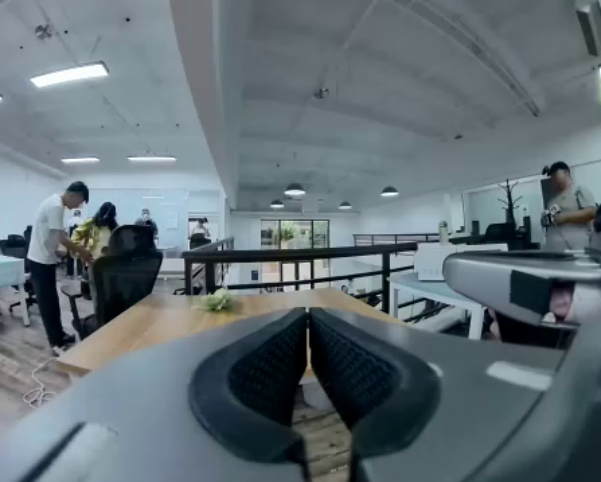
Q1. quick check: the surface at (459, 260) or the surface at (129, 268) closer to cam?
A1. the surface at (459, 260)

Q2. Distance of the table at (147, 326) from the lens?
A2. 0.72 m

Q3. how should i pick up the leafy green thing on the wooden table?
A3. grip it gently so you don't crush or tear the leaves.

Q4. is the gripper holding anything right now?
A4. no, nothing

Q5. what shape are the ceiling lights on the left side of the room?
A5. long rectangles

Q6. Estimate the distance between the camera and the surface at (300, 135).
A6. 4.68 m

